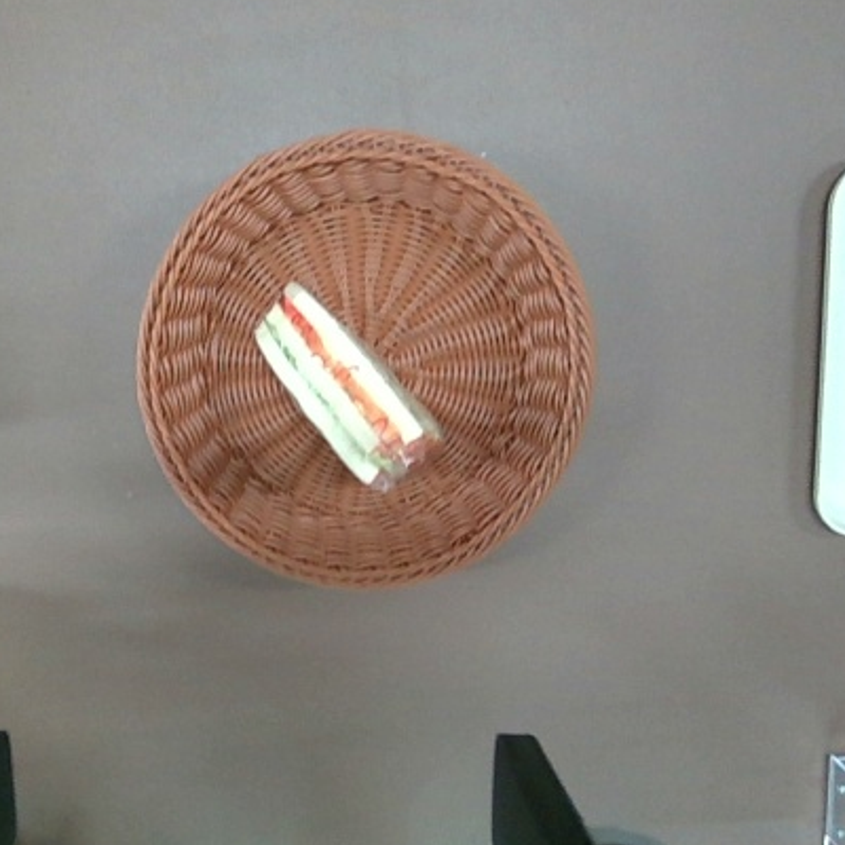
**What would it take, sideways and vertically, for the arm to point at the triangular beige sandwich? Reply in plain English.**
Centering the claw on the triangular beige sandwich means moving it 27 mm to the right and 57 mm up.

**left or right to line up w/ the round reddish-brown wicker basket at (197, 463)? Reply in plain English.**
The round reddish-brown wicker basket lies to the gripper's left.

**What's the range from the camera to the round reddish-brown wicker basket? Reply in plain English.**
Looking through the camera, the round reddish-brown wicker basket is about 560 mm away.

**How far does the hand have to reach forward to get level with the triangular beige sandwich? Reply in plain English.**
Counting only the direction the gripper points, the triangular beige sandwich is ahead of the jaw tips by 338 mm.

